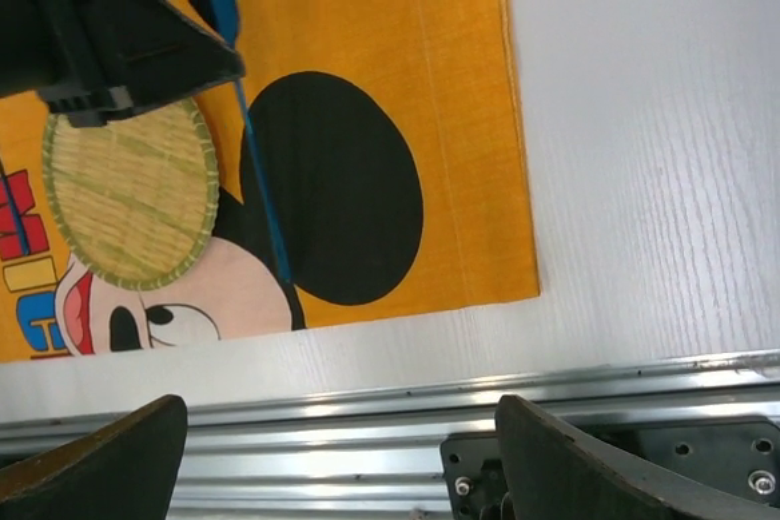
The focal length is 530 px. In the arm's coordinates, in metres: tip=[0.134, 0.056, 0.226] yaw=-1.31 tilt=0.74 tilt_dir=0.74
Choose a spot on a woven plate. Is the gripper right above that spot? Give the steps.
Woven plate: at (131, 186)
Spot straight below the gripper: (472, 287)
Gap right in the picture ≈ -0.280 m
Gap up in the picture ≈ 0.067 m
Picture right, in the arm's axes = (cos(yaw), sin(yaw)) = (cos(-1.31), sin(-1.31)) = (0.258, -0.966)
Picture up, in the arm's axes = (-sin(yaw), cos(yaw)) = (0.966, 0.258)
Move = gap right × picture right + gap up × picture up = -0.280 × (0.258, -0.966) + 0.067 × (0.966, 0.258) = (-0.008, 0.288) m
New position = tip + move = (0.134, 0.056) + (-0.008, 0.288) = (0.126, 0.344) m
Length of the move = √((-0.008)² + 0.288²) = 0.288 m
Lined up (within 0.02 m)? 0.288 ≥ 0.02, so no
